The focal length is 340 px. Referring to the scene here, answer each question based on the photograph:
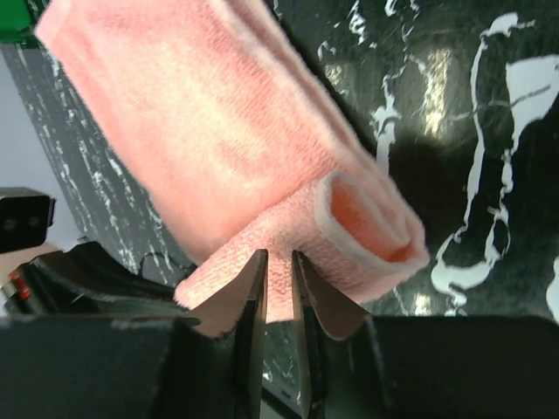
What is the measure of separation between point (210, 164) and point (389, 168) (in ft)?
0.324

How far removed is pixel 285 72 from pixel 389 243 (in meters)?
0.082

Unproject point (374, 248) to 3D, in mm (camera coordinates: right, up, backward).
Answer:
(35, -14, -133)

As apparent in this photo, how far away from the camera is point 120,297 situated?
22.2 centimetres

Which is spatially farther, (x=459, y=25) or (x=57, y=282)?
(x=57, y=282)

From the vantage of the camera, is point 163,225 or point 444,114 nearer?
point 444,114

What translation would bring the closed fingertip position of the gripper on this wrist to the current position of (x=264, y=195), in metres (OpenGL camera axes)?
(-0.008, 0.028, -0.023)

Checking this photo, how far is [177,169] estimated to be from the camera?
216mm

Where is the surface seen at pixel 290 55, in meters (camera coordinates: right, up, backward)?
(0.003, 0.067, -0.144)

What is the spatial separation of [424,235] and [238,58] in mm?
110

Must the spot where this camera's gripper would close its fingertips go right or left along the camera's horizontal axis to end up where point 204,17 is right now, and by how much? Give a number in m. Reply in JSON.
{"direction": "left", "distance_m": 0.034}

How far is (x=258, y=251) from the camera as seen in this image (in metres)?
0.140

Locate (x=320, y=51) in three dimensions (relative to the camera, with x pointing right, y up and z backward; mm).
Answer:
(16, 66, -140)

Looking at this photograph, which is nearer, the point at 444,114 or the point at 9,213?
the point at 444,114

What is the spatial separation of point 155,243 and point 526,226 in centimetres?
34.4

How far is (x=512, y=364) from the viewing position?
31mm

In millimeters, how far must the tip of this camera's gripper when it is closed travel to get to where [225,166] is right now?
63

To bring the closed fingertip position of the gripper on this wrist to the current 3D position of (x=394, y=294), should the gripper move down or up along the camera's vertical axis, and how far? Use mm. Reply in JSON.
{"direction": "down", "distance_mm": 20}

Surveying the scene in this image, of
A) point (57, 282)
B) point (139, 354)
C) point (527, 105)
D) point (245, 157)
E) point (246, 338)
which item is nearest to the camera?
point (139, 354)

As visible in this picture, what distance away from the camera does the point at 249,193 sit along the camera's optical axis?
17.9cm

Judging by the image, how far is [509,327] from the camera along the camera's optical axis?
1.30 inches

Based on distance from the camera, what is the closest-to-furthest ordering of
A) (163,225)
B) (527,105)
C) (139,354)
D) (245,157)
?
(139,354) → (527,105) → (245,157) → (163,225)

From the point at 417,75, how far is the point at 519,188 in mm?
50

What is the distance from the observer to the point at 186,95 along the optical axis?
0.180 m

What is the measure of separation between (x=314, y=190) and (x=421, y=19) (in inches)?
2.67

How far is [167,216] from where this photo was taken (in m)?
0.250

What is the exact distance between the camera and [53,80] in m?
0.396
